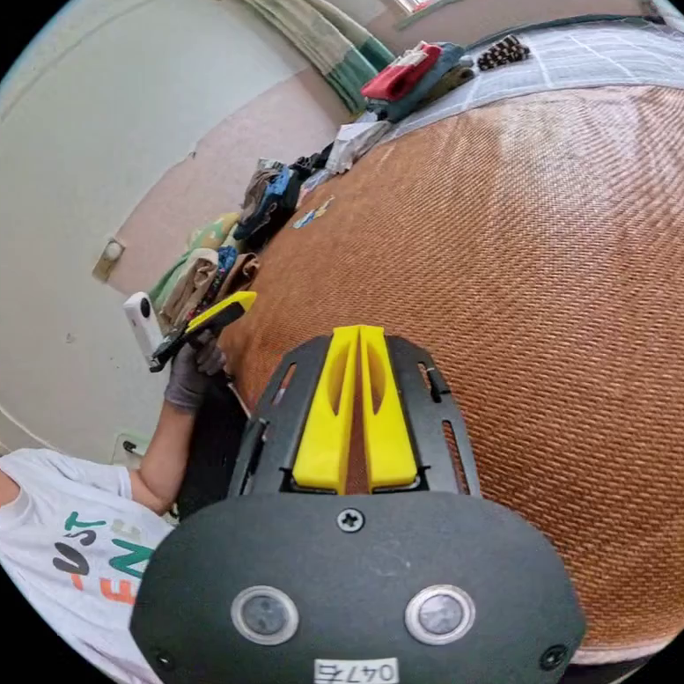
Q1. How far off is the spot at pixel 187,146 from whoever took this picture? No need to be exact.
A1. 52 inches.

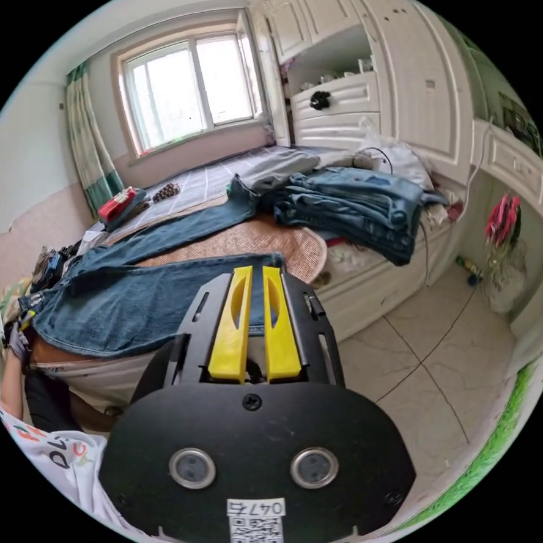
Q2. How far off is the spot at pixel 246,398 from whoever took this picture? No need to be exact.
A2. 2 inches.

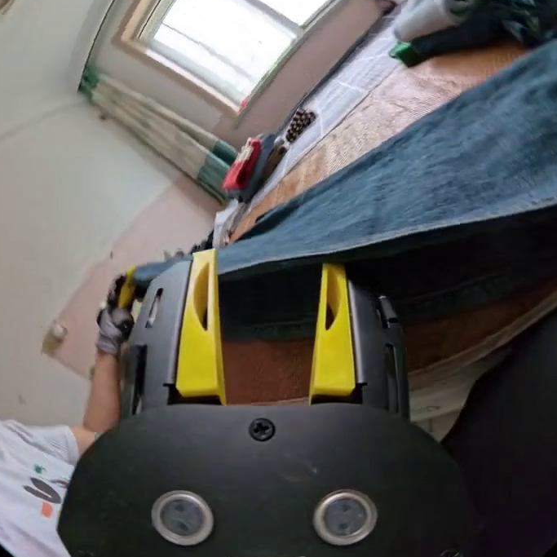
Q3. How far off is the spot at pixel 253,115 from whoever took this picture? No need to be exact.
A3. 99 inches.

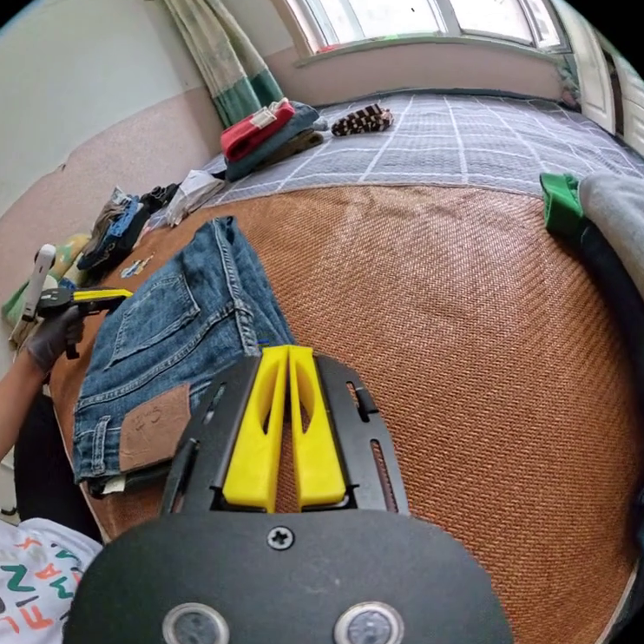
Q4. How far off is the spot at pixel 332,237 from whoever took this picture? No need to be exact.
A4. 19 inches.

